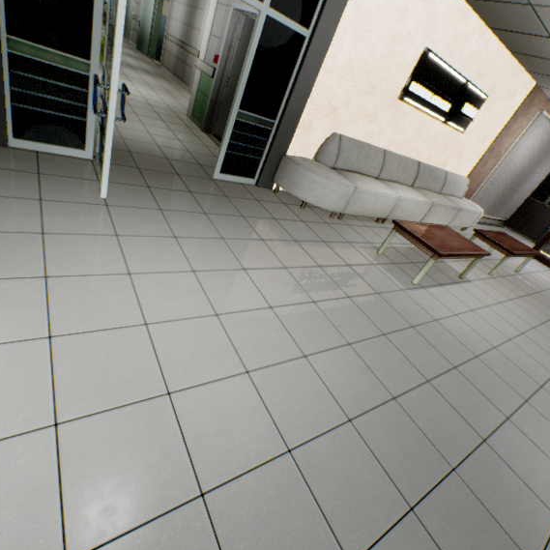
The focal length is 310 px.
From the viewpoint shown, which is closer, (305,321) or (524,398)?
(305,321)

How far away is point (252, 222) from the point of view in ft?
12.2

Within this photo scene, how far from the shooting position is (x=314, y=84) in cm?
419

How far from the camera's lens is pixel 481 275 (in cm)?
557

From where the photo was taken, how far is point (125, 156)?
3.83 metres

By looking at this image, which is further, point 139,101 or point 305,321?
point 139,101

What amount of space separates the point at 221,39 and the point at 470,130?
5.48 metres

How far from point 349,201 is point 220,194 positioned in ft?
6.57

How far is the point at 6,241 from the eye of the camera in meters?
2.02

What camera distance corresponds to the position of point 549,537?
189cm

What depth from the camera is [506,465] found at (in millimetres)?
2209

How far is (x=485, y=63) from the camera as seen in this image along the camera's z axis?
18.5 feet

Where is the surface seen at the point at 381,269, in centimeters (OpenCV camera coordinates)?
(137, -8, 407)

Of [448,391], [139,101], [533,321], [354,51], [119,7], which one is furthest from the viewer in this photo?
[139,101]

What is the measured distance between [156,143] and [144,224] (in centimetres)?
248

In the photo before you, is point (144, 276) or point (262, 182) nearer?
point (144, 276)

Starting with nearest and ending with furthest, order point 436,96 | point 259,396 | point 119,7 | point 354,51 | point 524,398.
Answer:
1. point 259,396
2. point 119,7
3. point 524,398
4. point 354,51
5. point 436,96

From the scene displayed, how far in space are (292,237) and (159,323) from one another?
2202 mm

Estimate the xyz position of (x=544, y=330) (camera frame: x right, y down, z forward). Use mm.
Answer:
(3825, 773, 4568)

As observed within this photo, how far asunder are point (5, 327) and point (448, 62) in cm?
679

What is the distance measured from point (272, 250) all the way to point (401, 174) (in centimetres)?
405

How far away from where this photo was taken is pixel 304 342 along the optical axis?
2387 mm

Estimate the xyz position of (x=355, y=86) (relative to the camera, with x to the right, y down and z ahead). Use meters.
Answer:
(1.18, -2.79, 4.54)
